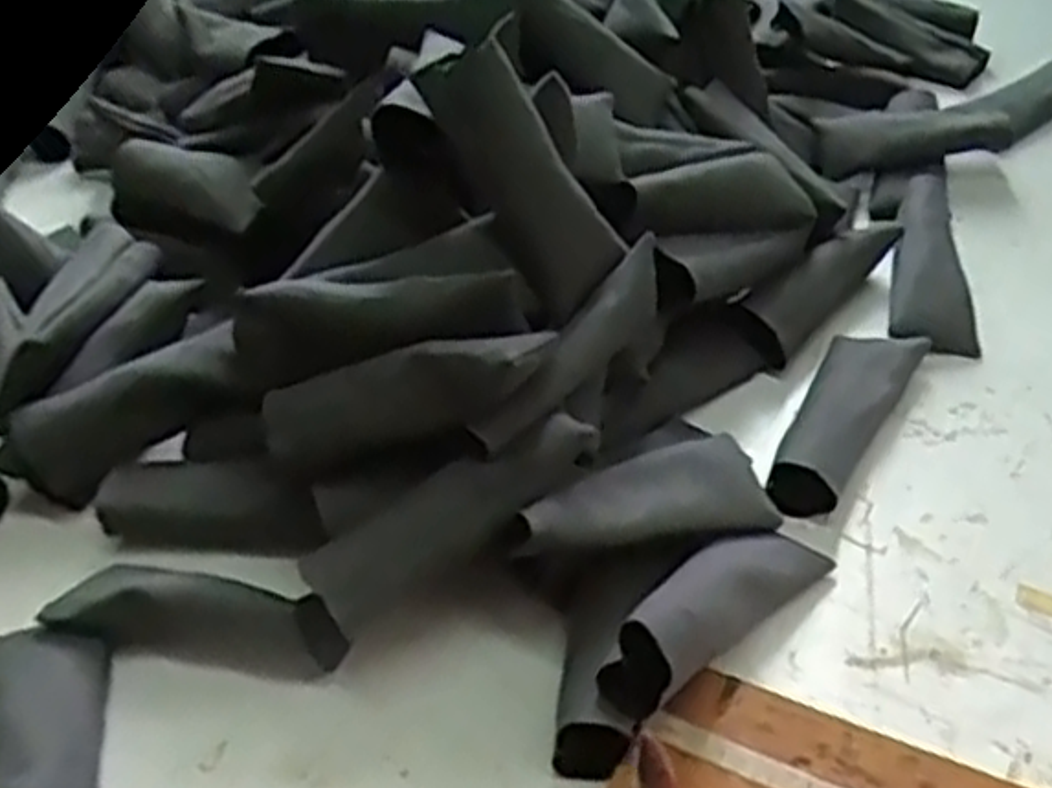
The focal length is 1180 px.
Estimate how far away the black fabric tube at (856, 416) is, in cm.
49.1
